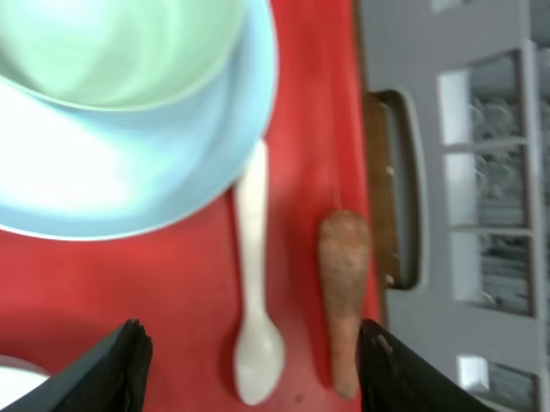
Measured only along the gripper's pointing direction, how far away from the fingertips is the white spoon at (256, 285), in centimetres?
10.1cm.
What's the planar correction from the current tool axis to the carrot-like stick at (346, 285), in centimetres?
Right: 5.7cm; down: 7.0cm.
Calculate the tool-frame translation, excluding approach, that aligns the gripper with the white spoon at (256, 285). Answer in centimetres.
Right: 0.2cm; down: 6.2cm.
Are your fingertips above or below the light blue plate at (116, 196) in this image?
Below.
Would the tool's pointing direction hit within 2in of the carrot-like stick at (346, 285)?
No.
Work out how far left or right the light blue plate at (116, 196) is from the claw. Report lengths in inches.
Left: 2.4in.
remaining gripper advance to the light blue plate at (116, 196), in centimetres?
8.2cm.
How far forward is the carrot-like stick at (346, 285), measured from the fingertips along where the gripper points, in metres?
0.111m.
